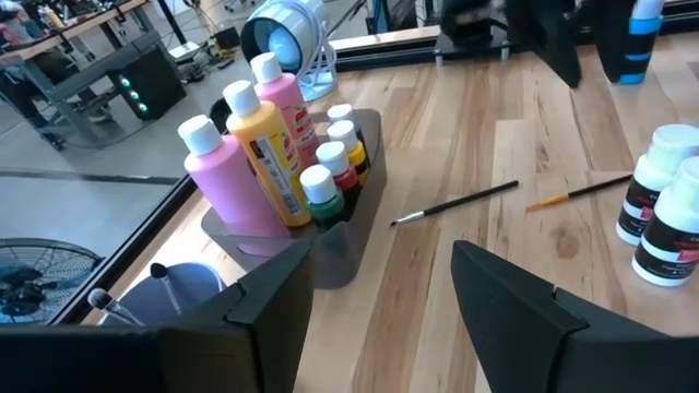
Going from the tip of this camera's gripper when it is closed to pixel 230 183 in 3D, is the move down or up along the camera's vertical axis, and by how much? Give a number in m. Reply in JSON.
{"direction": "up", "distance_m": 0.032}

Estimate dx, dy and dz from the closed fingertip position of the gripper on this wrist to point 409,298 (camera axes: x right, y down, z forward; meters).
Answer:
(0.039, 0.067, 0.196)

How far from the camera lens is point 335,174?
320mm

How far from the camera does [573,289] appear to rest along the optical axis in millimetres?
274

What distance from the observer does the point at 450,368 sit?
0.839 ft

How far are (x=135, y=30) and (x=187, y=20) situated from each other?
1.058m

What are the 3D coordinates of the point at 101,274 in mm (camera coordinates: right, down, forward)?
(-294, 88, 411)

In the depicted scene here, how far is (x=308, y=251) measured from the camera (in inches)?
3.72

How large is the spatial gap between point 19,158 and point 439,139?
14.702 feet

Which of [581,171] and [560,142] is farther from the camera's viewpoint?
[560,142]

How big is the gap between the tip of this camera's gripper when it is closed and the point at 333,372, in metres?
0.203

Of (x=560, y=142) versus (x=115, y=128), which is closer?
(x=560, y=142)

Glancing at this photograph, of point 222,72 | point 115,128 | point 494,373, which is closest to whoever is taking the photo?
point 494,373

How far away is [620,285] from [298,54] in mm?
510

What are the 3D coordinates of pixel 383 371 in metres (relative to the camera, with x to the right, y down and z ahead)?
(0.024, 0.130, 0.266)

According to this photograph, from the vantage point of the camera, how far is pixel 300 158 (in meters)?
0.407

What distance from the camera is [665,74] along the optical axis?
0.443 meters

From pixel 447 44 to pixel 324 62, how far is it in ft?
0.721

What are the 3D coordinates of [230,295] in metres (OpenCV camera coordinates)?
(-0.024, 0.019, 0.069)

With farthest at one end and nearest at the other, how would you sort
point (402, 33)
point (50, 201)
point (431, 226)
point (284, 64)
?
point (50, 201), point (402, 33), point (284, 64), point (431, 226)

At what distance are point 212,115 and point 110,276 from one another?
33.3cm

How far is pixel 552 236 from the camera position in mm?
314

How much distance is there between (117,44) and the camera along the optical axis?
3.311 meters

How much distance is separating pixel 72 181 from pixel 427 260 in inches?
131.29

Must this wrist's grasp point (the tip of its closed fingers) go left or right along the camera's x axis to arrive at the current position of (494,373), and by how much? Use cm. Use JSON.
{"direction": "right", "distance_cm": 2.2}

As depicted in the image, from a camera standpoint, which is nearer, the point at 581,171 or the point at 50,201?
the point at 581,171

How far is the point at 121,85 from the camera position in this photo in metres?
3.076
